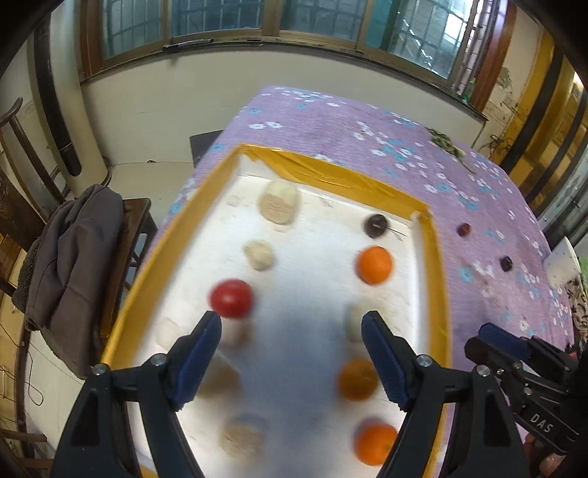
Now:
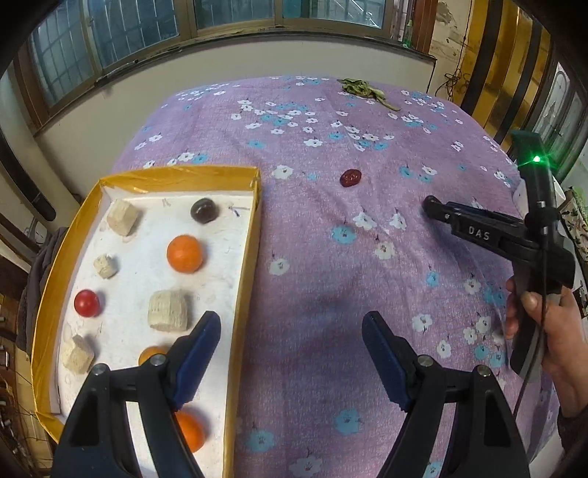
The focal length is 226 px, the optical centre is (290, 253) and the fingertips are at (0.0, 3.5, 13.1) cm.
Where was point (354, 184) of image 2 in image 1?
[465, 235]
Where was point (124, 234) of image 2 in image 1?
[276, 221]
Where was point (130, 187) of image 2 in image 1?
[280, 169]
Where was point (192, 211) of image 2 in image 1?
[366, 223]
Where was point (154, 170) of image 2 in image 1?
[325, 164]
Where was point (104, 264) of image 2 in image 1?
[269, 252]
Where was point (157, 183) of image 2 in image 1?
[319, 178]
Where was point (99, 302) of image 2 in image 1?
[256, 299]
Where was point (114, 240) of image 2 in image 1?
[261, 224]
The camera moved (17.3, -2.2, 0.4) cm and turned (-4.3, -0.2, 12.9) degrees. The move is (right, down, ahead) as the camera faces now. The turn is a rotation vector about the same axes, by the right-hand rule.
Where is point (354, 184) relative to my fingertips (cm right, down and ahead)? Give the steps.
In image 1: (465, 235)
Lens distortion: too large to triangulate
Depth ≈ 25.2 cm
Right of the camera ≈ 7.6 cm
Down from the camera ≈ -8.1 cm
Offset = (right, down, depth) − fingertips = (7.6, -8.1, 25.2) − (0.0, 3.5, 13.1) = (7.6, -11.6, 12.1) cm
Between the fingers? no
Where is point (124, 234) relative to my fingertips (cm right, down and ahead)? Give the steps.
In image 1: (276, 221)
Lens distortion: too large to triangulate
Depth ≈ 21.0 cm
Right of the camera ≈ -19.3 cm
Down from the camera ≈ -2.1 cm
Offset = (right, down, depth) − fingertips = (-19.3, -2.1, 21.0) − (0.0, 3.5, 13.1) = (-19.3, -5.6, 7.9) cm
Between the fingers? no
